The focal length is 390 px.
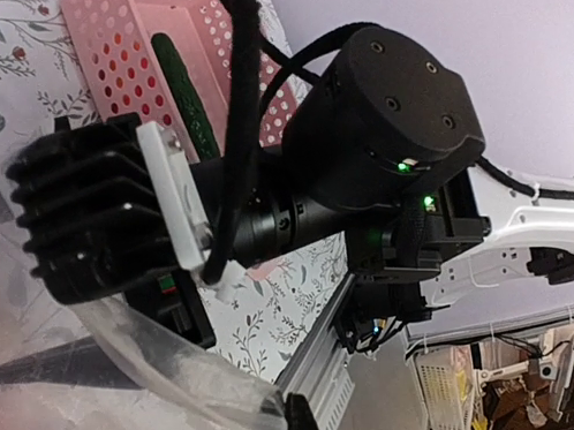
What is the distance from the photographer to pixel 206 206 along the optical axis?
152 millimetres

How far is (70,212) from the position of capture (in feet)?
0.399

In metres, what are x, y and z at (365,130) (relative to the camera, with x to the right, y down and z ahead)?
(0.026, -0.028, 0.127)

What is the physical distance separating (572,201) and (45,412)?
402 millimetres

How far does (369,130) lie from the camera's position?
12.6 cm

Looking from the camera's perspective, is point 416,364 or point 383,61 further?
point 416,364

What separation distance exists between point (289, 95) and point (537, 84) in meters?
0.481

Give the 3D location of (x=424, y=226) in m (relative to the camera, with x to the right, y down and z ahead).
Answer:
(0.073, 0.006, 0.201)

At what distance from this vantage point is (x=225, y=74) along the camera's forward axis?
43.8cm

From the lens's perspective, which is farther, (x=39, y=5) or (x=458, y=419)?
(x=458, y=419)

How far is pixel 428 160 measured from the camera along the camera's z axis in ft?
0.423

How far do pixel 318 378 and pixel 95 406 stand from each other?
12.54 inches

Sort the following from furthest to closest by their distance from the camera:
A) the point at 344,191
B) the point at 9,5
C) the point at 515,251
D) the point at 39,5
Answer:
the point at 515,251, the point at 39,5, the point at 9,5, the point at 344,191

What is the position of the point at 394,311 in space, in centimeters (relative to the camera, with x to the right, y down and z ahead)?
(16.8, 15.1, 58.6)

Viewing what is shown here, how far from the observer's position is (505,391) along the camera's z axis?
3.306 meters

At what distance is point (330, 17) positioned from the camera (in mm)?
695

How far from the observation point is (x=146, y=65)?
247 millimetres

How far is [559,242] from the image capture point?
26.0 centimetres

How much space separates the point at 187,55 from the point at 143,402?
1.154 ft

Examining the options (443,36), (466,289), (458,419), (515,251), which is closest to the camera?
(515,251)

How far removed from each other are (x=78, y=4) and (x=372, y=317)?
1.883ft

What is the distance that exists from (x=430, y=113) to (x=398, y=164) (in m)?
0.022

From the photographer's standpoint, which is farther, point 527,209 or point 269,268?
point 269,268
